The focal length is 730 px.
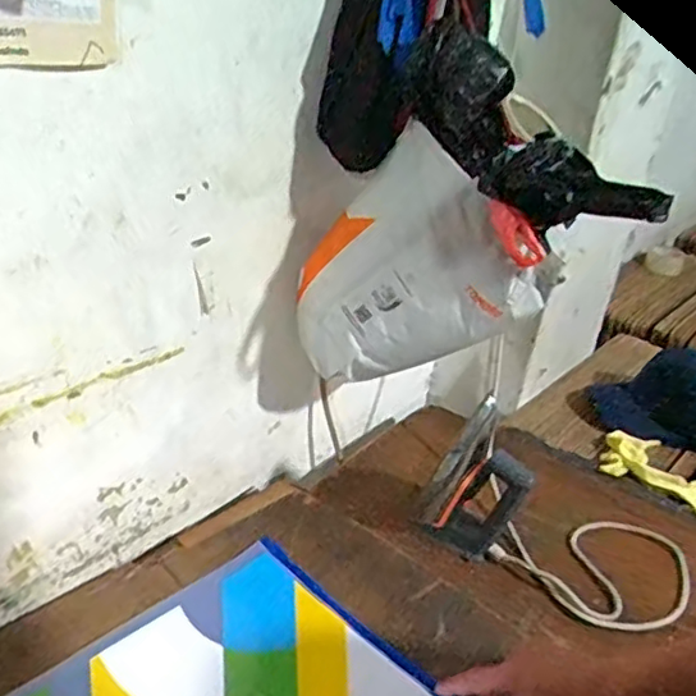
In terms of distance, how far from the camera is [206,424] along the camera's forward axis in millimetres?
916

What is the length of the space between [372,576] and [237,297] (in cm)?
38.5

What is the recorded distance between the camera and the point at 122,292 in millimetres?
726

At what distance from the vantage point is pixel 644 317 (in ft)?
5.426

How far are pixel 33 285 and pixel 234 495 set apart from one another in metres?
0.461

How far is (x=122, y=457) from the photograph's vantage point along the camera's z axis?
2.706 ft

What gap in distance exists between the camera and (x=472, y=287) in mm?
763

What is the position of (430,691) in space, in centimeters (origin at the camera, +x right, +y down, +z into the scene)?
(8.4, 35.0, 74.0)

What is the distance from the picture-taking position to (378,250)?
810mm

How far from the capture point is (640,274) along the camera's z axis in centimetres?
180.5

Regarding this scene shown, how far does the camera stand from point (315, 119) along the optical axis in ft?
2.648

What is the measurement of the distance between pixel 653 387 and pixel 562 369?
172 mm

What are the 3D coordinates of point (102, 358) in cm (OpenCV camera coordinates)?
(-25.2, 1.1, 74.5)

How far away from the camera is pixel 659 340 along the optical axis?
5.555ft

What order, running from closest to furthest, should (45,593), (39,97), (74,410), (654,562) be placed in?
(39,97)
(74,410)
(45,593)
(654,562)

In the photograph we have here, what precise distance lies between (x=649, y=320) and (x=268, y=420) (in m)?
1.048

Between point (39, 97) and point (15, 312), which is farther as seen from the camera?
point (15, 312)

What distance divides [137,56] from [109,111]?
5.3 cm

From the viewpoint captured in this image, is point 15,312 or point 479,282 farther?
point 479,282

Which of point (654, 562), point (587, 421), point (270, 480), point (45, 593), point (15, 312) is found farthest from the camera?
point (587, 421)

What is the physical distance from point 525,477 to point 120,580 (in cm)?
48.8

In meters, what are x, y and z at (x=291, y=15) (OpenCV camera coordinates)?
(-0.058, -0.338, 0.739)

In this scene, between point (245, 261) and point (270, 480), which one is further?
point (270, 480)
